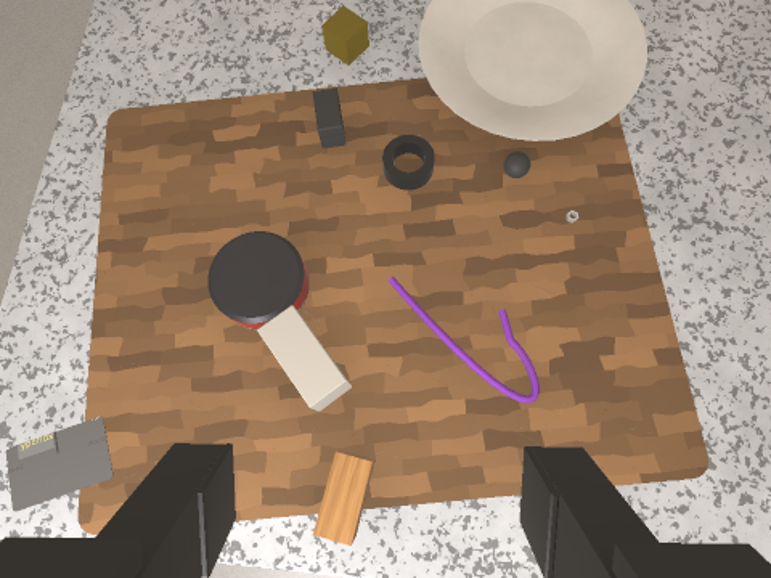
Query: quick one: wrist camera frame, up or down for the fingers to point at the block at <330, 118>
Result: up
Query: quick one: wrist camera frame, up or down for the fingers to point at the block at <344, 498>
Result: down
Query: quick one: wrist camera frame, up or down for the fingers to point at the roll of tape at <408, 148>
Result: up
